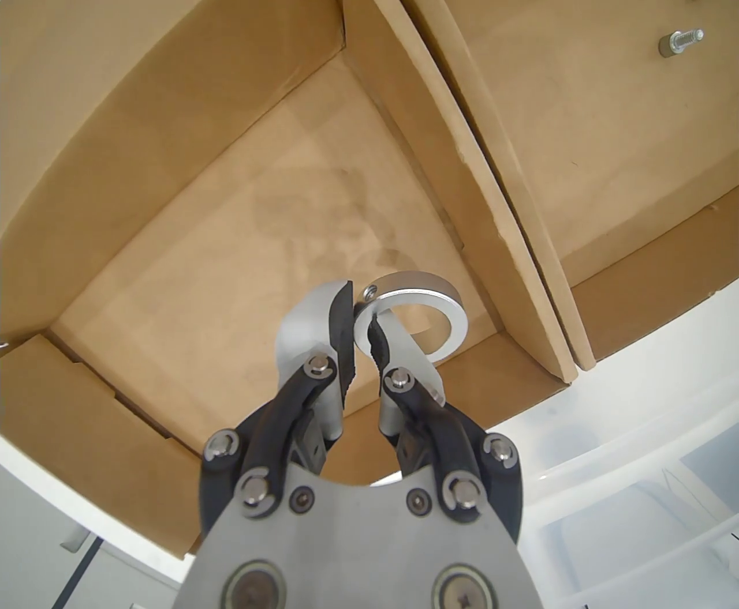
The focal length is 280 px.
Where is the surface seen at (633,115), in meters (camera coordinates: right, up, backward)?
(0.168, 0.119, -0.151)

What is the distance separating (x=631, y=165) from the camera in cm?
16.3

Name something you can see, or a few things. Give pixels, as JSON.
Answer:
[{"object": "silver metal ring", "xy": [425, 300]}]

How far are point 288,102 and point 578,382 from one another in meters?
0.30

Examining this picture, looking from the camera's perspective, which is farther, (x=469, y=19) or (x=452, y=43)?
(x=469, y=19)

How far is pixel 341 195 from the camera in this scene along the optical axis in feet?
0.55

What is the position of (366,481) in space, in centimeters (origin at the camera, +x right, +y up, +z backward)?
(0.5, -11.4, -17.7)

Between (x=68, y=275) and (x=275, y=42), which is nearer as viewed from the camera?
(x=275, y=42)

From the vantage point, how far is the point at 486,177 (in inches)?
4.18

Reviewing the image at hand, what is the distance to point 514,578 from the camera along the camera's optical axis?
0.05 meters

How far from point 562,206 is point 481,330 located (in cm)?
9.7

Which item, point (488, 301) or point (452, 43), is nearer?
point (452, 43)

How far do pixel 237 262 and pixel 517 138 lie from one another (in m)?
0.19

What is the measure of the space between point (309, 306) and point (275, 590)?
7.4 cm

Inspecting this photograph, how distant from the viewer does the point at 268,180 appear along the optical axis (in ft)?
0.54

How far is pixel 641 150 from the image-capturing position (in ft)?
0.52

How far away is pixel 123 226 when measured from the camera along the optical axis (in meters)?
0.16

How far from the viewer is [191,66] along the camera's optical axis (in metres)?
0.10
